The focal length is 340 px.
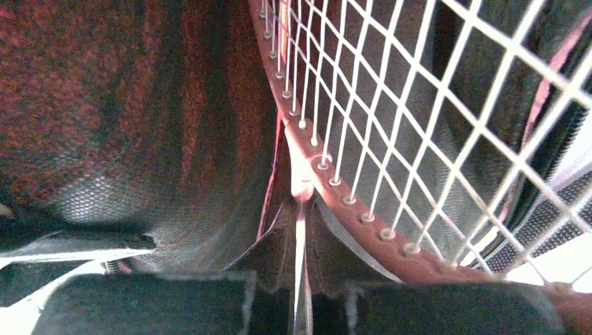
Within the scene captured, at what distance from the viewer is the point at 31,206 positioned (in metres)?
0.09

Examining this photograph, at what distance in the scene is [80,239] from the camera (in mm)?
95

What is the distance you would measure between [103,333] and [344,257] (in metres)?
0.06

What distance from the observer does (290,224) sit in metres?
0.11

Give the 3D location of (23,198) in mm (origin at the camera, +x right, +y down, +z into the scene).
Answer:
(-73, 8, 91)

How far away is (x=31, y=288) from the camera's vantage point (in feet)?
0.42

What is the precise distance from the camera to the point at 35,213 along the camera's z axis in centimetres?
9.4

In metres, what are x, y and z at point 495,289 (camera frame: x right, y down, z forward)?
(0.020, 0.012, 0.032)

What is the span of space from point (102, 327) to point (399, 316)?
0.089ft

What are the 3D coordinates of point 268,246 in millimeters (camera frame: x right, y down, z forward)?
(-7, 21, 92)

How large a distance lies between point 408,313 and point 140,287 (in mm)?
26

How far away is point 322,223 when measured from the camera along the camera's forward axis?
4.35 inches

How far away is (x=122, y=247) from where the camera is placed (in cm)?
9.9

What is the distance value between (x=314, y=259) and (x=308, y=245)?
1.0cm

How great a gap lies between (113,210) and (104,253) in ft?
0.05

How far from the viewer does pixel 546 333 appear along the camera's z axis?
0.03m

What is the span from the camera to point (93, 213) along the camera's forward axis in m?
0.10
